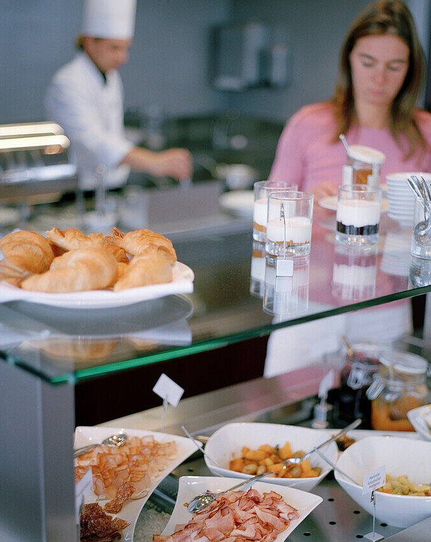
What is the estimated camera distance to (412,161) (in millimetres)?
2139

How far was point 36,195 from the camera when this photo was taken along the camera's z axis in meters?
3.12

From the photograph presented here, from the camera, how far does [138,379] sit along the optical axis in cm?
201

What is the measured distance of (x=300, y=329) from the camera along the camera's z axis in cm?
223

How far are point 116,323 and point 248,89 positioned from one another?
407 centimetres

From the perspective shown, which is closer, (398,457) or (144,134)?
(398,457)

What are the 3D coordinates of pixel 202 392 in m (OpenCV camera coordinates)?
(-0.04, 0.38, 2.42)

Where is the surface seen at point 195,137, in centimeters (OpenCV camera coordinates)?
(-12, -83, 490)

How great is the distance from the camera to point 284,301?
0.96m

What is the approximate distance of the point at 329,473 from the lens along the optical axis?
1.30m

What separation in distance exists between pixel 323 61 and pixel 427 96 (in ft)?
3.88

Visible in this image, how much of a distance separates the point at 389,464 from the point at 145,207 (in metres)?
1.89

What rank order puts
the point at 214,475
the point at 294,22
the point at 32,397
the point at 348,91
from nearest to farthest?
the point at 32,397 → the point at 214,475 → the point at 348,91 → the point at 294,22

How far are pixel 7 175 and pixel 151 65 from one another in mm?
1559

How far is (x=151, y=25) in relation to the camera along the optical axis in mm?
4516

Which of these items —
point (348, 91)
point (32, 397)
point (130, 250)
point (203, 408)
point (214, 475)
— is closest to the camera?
point (32, 397)

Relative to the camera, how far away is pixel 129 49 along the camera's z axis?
446 cm

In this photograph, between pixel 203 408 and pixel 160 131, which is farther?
pixel 160 131

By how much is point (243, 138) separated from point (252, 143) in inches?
4.8

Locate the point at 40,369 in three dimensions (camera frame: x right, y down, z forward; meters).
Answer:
(-0.16, 0.09, 0.73)

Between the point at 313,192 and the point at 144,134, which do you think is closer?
the point at 313,192

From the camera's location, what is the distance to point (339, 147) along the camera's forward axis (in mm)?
2154

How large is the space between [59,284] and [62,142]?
312cm
